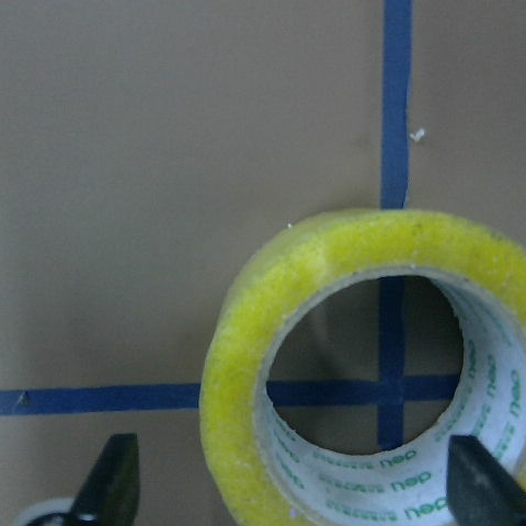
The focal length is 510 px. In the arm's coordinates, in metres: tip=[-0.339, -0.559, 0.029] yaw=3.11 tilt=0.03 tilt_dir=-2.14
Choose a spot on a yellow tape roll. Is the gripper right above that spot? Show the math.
Yellow tape roll: at (525, 391)
Spot straight below the gripper: (287, 440)
Offset right in the picture ≈ 0.068 m
Offset up in the picture ≈ 0.020 m
Picture right, in the arm's axes = (cos(yaw), sin(yaw)) = (cos(3.11), sin(3.11)) = (-1.000, 0.032)
Picture up, in the arm's axes = (-sin(yaw), cos(yaw)) = (-0.032, -1.000)
Move = offset right × picture right + offset up × picture up = 0.068 × (-1.000, 0.032) + 0.020 × (-0.032, -1.000) = (-0.069, -0.018) m
Target = tip + move = (-0.339, -0.559) + (-0.069, -0.018) = (-0.408, -0.577) m
Length of the move = √((-0.069)² + (-0.018)²) = 0.071 m
Lined up (within 0.02 m)? 0.071 ≥ 0.02, so no
